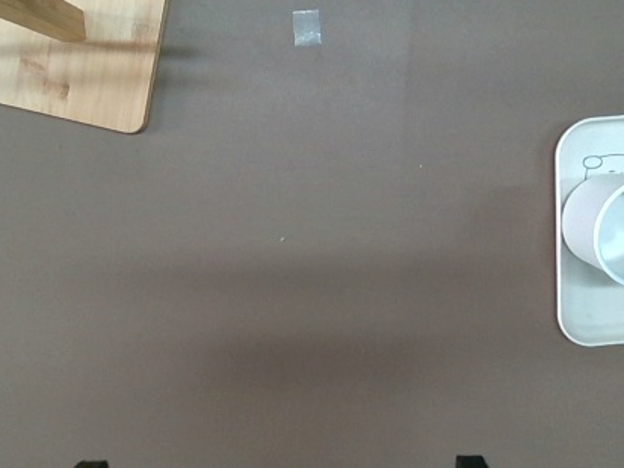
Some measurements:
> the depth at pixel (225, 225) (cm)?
55.8 centimeters
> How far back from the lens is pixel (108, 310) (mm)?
572 millimeters
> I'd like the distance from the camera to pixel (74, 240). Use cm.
56.1 centimeters
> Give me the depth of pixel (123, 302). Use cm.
57.0 centimeters
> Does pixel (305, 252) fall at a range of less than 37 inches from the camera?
yes
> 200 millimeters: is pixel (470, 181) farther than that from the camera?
yes
